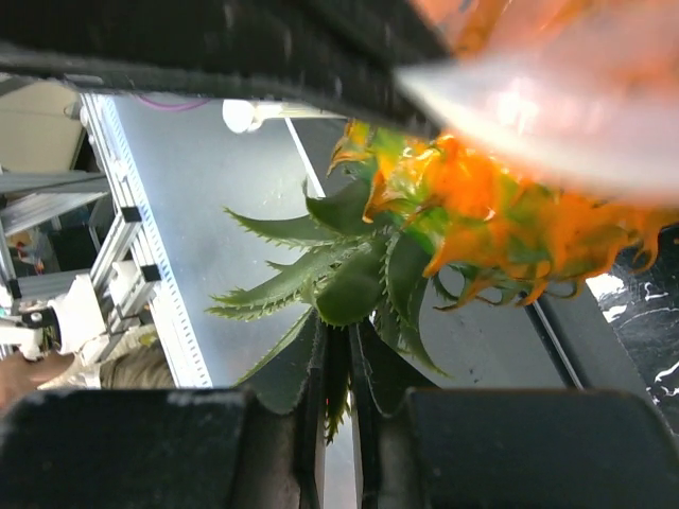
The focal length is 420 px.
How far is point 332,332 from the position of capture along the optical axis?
11.6 centimetres

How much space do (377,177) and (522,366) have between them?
0.238 m

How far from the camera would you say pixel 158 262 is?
662 millimetres

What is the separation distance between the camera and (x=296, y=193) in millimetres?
422

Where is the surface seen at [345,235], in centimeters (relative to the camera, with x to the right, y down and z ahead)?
(0.0, -0.7, 12.9)

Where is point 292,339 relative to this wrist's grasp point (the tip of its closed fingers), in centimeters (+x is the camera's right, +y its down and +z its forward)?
(-1.1, 0.1, -4.4)

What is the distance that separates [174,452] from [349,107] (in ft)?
0.167

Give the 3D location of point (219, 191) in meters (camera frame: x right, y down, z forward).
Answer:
(-0.155, -0.084, 0.518)

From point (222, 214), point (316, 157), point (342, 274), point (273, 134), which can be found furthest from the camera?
point (222, 214)

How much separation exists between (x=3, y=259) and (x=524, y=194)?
222.7 cm

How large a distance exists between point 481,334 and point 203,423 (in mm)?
300

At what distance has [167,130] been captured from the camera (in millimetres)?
586

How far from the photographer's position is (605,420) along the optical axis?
3.2 cm

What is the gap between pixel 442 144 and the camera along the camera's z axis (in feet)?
0.315

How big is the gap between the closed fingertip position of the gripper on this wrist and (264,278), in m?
0.338

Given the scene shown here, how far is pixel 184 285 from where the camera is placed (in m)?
0.617

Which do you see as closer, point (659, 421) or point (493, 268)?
point (659, 421)

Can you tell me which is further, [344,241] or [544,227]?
[344,241]

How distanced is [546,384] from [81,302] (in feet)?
2.818

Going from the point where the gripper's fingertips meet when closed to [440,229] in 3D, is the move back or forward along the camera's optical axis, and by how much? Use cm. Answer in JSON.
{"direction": "back", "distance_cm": 4.9}

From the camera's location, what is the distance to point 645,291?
23.6 cm

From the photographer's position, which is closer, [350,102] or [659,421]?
[659,421]

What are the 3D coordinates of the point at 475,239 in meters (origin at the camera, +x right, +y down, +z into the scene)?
(0.031, -0.005, 0.098)

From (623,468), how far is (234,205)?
19.63 inches

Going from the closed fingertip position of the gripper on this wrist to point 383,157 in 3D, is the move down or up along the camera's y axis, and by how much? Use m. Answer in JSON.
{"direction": "up", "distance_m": 0.045}

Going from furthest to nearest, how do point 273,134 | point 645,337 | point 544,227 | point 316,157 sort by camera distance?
point 273,134, point 316,157, point 645,337, point 544,227

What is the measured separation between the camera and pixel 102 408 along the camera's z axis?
1.30 inches
